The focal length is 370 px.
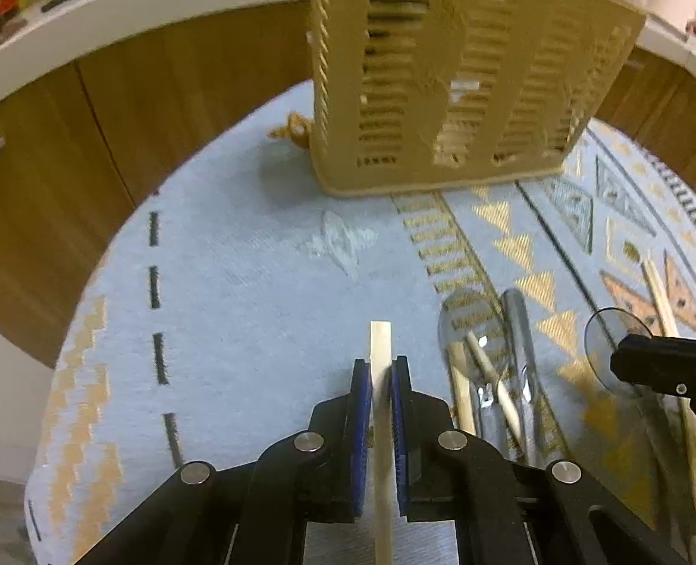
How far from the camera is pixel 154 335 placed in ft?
0.54

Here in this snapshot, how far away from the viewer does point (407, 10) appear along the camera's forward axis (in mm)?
114

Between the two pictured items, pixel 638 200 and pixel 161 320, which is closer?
pixel 161 320

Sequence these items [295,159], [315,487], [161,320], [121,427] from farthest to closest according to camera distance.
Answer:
[295,159] → [161,320] → [121,427] → [315,487]

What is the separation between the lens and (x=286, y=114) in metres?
0.25

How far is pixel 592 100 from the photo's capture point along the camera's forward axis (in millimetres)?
171

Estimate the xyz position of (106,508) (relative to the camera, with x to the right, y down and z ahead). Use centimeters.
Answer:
(-11.8, 10.6, 12.1)

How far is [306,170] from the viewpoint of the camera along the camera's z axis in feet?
0.72

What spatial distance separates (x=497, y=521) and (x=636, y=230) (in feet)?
0.86

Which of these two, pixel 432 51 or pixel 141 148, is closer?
pixel 432 51

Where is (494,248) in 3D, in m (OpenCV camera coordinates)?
(0.083, -0.019, 0.196)

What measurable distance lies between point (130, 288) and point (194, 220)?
0.05 metres

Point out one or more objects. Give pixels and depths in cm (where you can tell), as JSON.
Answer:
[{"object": "white counter", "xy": [85, 18]}, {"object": "wooden chopstick", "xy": [382, 351], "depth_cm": 12.7}, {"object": "tan slotted utensil basket", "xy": [460, 65], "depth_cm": 14.1}]

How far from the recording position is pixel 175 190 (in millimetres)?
213

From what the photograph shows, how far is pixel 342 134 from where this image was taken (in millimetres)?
173

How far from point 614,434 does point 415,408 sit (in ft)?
0.46

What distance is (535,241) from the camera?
20.0 cm

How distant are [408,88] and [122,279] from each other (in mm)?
182
